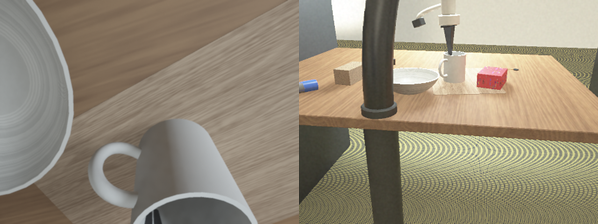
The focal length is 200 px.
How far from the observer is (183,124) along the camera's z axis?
18.1 centimetres

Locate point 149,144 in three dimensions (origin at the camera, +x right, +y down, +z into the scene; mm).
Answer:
(-1, 27, 171)

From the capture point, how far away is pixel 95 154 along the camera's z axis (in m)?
0.150

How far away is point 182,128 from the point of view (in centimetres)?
17.4

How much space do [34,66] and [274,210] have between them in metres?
0.292

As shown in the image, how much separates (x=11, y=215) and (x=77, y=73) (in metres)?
0.198

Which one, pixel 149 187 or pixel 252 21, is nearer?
pixel 149 187

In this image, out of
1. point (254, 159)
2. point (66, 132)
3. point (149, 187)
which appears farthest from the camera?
point (254, 159)

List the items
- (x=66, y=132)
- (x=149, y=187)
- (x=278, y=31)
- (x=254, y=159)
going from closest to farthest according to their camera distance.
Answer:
(x=149, y=187)
(x=66, y=132)
(x=278, y=31)
(x=254, y=159)

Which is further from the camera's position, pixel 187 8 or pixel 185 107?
pixel 185 107

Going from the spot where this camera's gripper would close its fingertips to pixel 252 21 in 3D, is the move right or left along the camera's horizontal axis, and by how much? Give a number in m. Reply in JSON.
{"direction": "right", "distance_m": 0.079}

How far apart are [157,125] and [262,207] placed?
0.163 meters

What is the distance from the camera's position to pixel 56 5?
158 millimetres

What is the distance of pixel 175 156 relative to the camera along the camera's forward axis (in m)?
0.137

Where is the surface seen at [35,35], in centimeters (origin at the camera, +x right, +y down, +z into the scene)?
(-8.5, -5.7, 15.1)

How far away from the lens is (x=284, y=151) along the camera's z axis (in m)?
0.206

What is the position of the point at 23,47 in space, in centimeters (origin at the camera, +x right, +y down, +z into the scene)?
(-10.1, -5.2, 16.5)

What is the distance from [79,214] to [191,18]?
9.43 inches

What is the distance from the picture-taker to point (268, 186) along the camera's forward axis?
0.223 metres

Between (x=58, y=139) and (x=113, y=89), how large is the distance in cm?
6.2

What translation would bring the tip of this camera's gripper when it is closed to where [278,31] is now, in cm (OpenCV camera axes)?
(10.1, -13.0, 3.1)

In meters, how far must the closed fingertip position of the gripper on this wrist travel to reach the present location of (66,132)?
0.079

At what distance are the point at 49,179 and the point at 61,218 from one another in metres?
0.060

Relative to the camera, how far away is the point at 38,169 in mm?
162

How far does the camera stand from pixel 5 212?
241 millimetres
